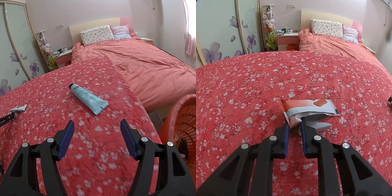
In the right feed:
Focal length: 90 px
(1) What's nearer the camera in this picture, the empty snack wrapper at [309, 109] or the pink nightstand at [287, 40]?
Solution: the empty snack wrapper
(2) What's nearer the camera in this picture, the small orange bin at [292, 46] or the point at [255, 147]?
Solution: the point at [255, 147]
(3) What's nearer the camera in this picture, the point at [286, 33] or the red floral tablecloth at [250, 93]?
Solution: the red floral tablecloth at [250, 93]
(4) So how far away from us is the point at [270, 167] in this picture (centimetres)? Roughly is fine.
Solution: 5 centimetres
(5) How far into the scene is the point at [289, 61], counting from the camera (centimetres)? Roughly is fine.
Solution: 24 centimetres
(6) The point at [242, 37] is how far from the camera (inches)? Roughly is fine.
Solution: 40 inches
